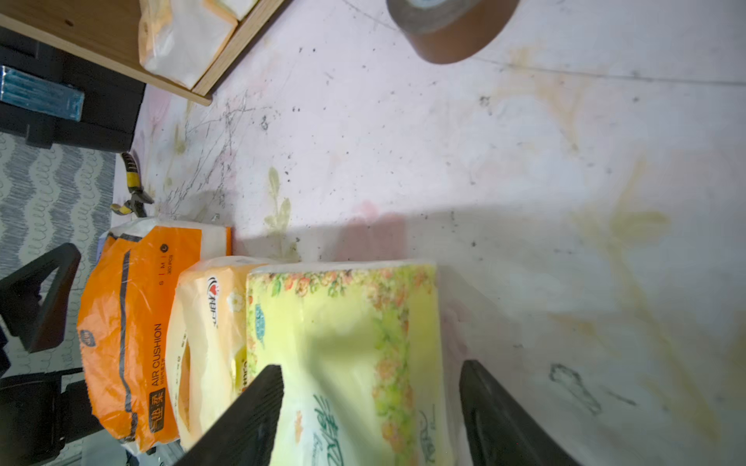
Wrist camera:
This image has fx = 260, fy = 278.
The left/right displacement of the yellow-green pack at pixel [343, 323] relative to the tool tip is 10 millimetres left.
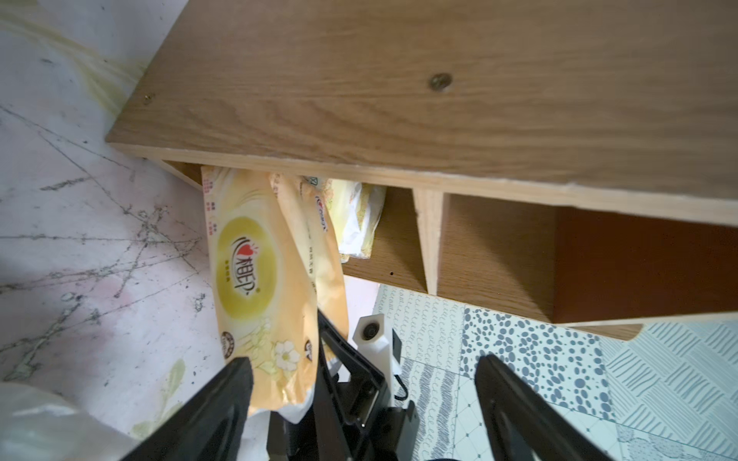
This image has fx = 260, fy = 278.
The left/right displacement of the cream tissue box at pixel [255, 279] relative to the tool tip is 53 millimetres left.
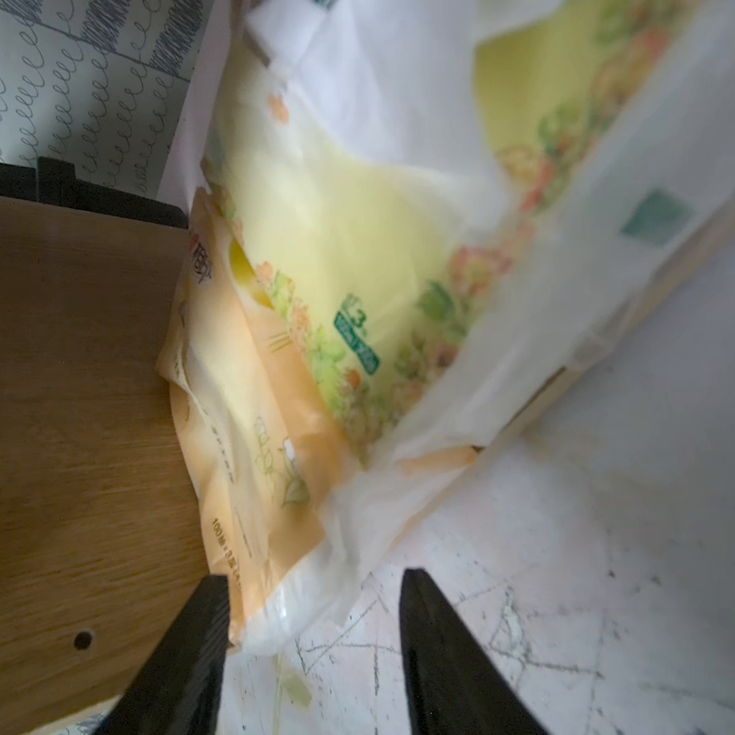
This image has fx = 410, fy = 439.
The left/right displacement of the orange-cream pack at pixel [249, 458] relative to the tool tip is 19 millimetres left.
